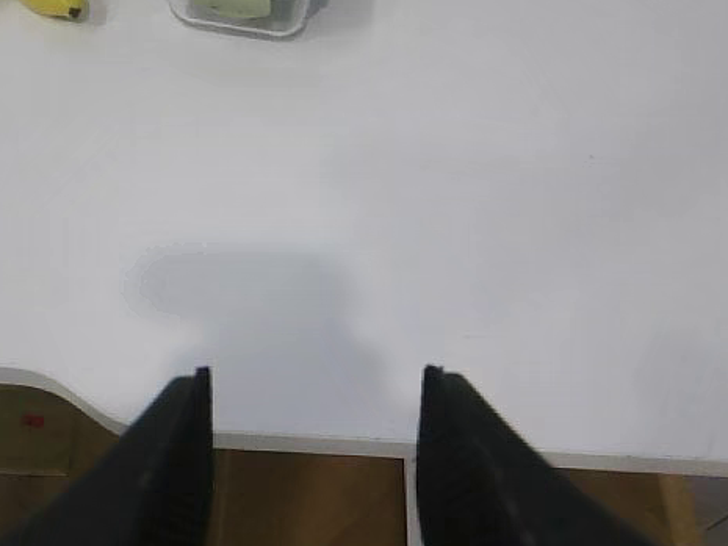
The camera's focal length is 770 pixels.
(1) For this image, determine the depth of pixel [425, 19]. Tell me briefly.
Solution: I'd say 49.4 cm.
(2) At what distance from the camera does pixel [354, 232] appear? Tell me briefly.
Solution: I'd estimate 38.7 cm.
(3) dist pixel [43, 74] to pixel [169, 80]? Tell me briefly.
Solution: approx 7.0 cm
(4) How much distance separates the camera from pixel [169, 80]? Tell me briefly.
Solution: About 43.2 cm from the camera.
(5) Along the viewing direction, how far away is pixel [714, 366]? Tell me briefly.
Solution: About 36.9 cm from the camera.
(6) What's the camera depth reading for pixel [357, 316]? Tell me briefly.
Solution: Maybe 35.8 cm.
